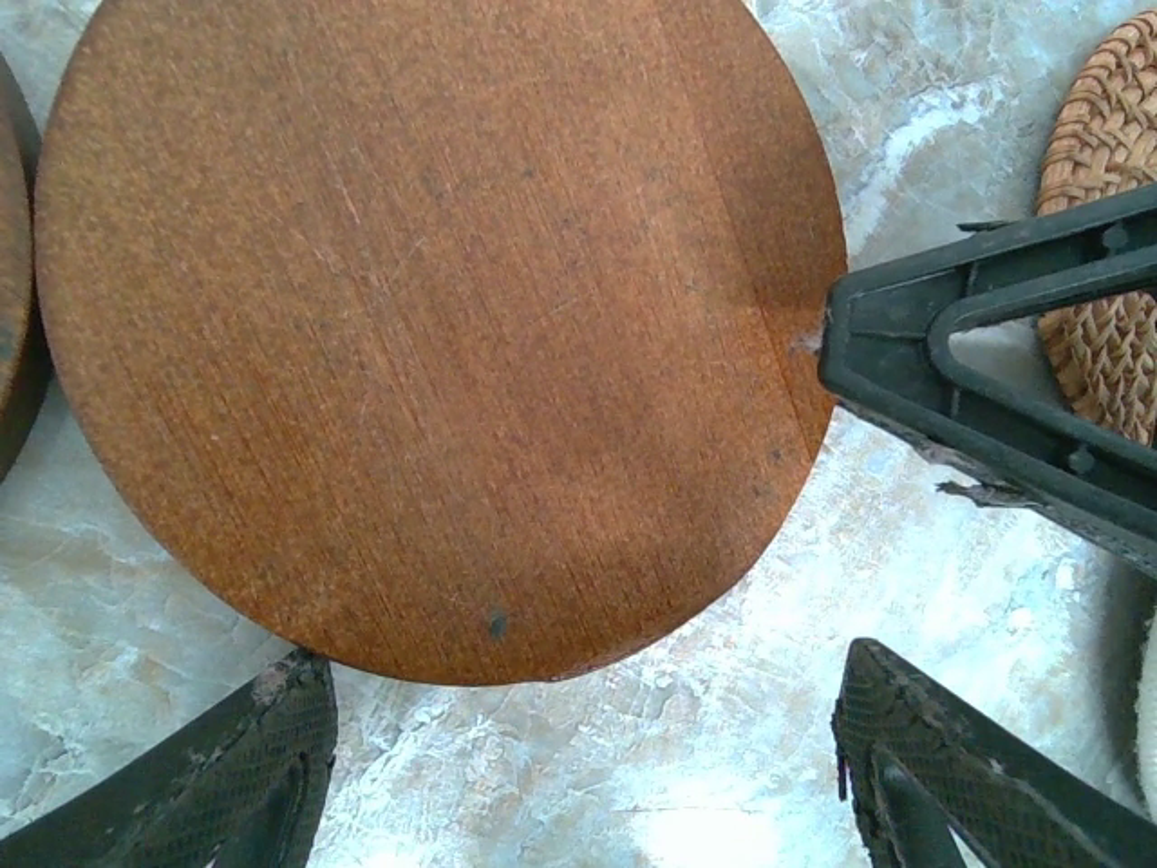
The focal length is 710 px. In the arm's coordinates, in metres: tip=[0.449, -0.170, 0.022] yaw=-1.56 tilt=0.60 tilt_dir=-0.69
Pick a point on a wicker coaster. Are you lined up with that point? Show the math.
Wicker coaster: at (1107, 141)
Spot straight below the gripper: (574, 671)
Error right in the picture: about 0.120 m
Error up in the picture: about 0.090 m
Picture right, in the arm's axes = (cos(yaw), sin(yaw)) = (cos(-1.56), sin(-1.56)) = (0.011, -1.000)
Picture up, in the arm's axes = (-sin(yaw), cos(yaw)) = (1.000, 0.011)
Move = error right * picture right + error up * picture up = 0.120 * (0.011, -1.000) + 0.090 * (1.000, 0.011) = (0.091, -0.119) m
Target = tip + move = (0.449, -0.170) + (0.091, -0.119) = (0.540, -0.289) m
Distance to move = sqrt(0.091^2 + (-0.119)^2) = 0.150 m
Lined up (within 0.02 m)? 0.150 >= 0.02, so no
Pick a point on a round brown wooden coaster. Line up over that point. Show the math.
Round brown wooden coaster: at (436, 326)
Spot straight below the gripper: (574, 671)
Error right in the picture: about -0.018 m
Error up in the picture: about 0.047 m
Picture right, in the arm's axes = (cos(yaw), sin(yaw)) = (cos(-1.56), sin(-1.56)) = (0.011, -1.000)
Picture up, in the arm's axes = (-sin(yaw), cos(yaw)) = (1.000, 0.011)
Move = error right * picture right + error up * picture up = -0.018 * (0.011, -1.000) + 0.047 * (1.000, 0.011) = (0.047, 0.019) m
Target = tip + move = (0.449, -0.170) + (0.047, 0.019) = (0.496, -0.151) m
Distance to move = sqrt(0.047^2 + 0.019^2) = 0.051 m
Lined up already (within 0.02 m)? 0.051 >= 0.02, so no
